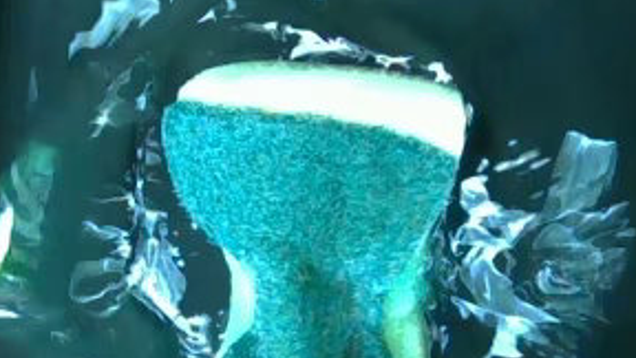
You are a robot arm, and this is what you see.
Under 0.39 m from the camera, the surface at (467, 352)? Yes
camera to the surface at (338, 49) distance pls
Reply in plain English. Along the camera's viewing axis, the surface at (338, 49) is 0.147 m out.
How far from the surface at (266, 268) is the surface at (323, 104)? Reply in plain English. The distance separating the surface at (323, 104) and the surface at (266, 268) is roughly 0.033 m.
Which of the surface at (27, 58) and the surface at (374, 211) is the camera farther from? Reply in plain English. In terms of distance to the camera, between the surface at (27, 58) and the surface at (374, 211) the larger belongs to the surface at (27, 58).
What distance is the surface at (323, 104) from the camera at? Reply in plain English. Relative to the camera, the surface at (323, 104) sits at a depth of 0.119 m.
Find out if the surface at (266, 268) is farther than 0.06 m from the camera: Yes
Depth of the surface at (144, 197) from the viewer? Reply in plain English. From the look of it, the surface at (144, 197) is 0.162 m from the camera.
